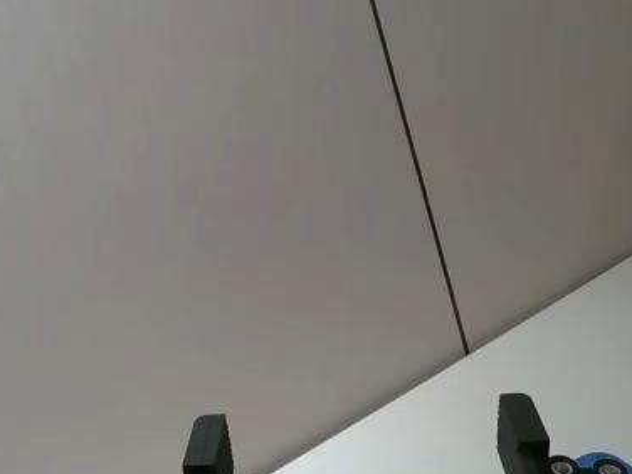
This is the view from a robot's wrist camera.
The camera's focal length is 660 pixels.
Checking pixel 616,306 against pixel 111,100, the farther from the camera turns out to be pixel 616,306.
Checking pixel 563,313 against pixel 347,140, the farther from the camera turns out to be pixel 563,313.
Checking pixel 479,9 against pixel 115,175, the farther from the camera turns out to be pixel 479,9.
The camera is separated from pixel 246,390 by 52.0 cm.
